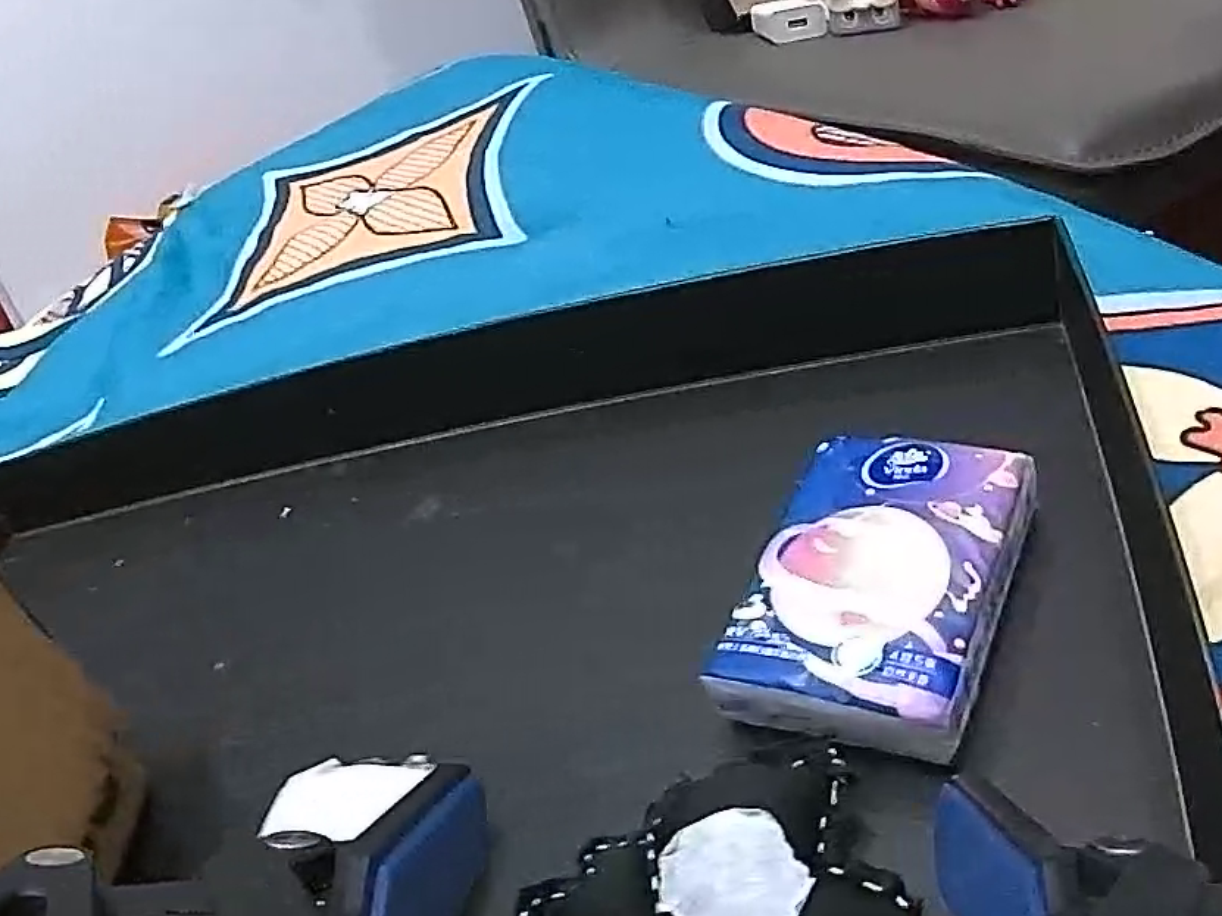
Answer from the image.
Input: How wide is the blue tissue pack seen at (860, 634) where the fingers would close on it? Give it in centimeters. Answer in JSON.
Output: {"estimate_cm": 5.1}
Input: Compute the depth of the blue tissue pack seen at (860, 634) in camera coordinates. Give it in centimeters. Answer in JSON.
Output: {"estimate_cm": 20.6}
